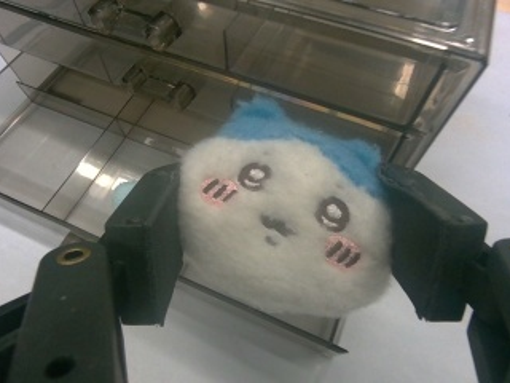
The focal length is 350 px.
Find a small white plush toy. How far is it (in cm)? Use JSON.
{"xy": [284, 219], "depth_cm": 7.0}
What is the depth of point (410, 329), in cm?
15.5
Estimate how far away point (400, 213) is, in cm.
7.7
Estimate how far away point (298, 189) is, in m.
0.07
